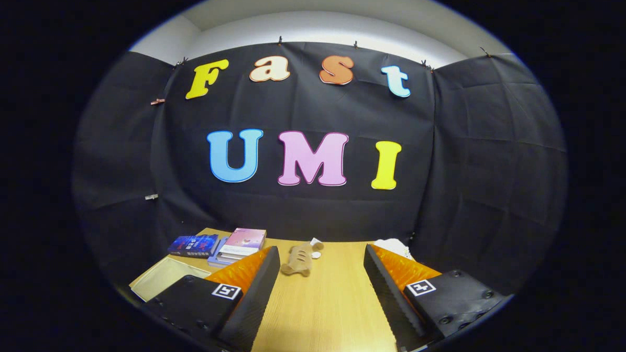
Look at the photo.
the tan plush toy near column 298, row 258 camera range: 0.624 metres
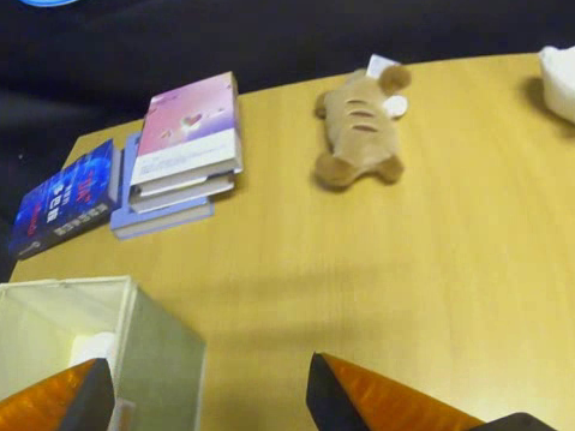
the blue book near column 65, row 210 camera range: 0.597 metres
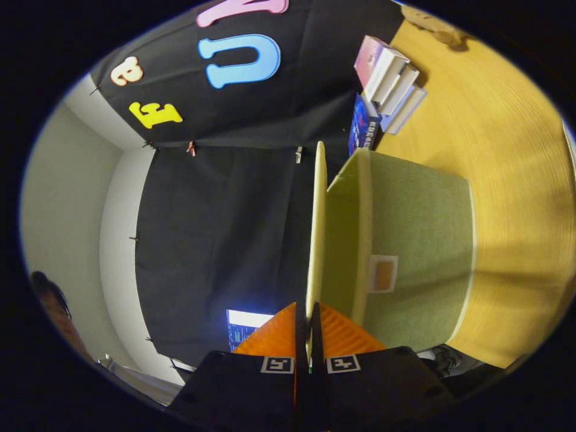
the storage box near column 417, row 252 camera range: 0.168 metres
